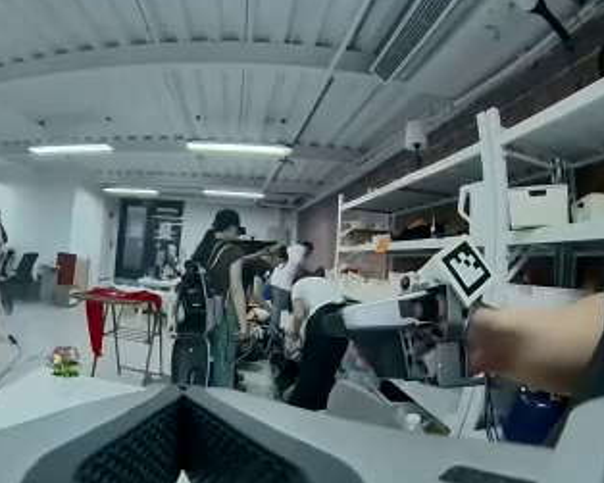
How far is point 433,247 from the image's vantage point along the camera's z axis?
1.900m

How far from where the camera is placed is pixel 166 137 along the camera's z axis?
3834 mm

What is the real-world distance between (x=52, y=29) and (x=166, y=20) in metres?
0.943

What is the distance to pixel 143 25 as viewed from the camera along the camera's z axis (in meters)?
1.688

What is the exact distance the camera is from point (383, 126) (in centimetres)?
381.1

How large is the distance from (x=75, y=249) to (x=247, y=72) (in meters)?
3.849

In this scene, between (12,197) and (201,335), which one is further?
(12,197)

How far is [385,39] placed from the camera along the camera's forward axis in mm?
2181

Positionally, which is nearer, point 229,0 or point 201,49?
point 229,0

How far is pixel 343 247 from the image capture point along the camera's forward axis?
10.594 feet

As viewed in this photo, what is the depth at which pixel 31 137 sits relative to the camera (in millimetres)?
3023

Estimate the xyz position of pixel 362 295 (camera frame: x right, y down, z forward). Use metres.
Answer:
(0.527, 0.453, 2.626)

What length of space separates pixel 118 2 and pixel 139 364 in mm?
3286

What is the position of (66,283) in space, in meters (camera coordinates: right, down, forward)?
(-3.894, 0.765, 3.781)

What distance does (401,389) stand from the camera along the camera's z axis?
6.815 feet

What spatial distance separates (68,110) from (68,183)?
1649 millimetres

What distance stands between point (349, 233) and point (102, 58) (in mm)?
2758

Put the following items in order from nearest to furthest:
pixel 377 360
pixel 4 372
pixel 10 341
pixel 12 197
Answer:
1. pixel 377 360
2. pixel 4 372
3. pixel 10 341
4. pixel 12 197

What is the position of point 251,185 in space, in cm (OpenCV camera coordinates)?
(-81.4, -94.2, 485.7)

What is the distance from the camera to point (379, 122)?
12.101ft

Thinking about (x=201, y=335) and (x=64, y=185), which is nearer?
(x=201, y=335)

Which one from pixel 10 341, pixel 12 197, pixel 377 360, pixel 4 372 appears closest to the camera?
pixel 377 360

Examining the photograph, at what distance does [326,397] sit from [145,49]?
3.196 m
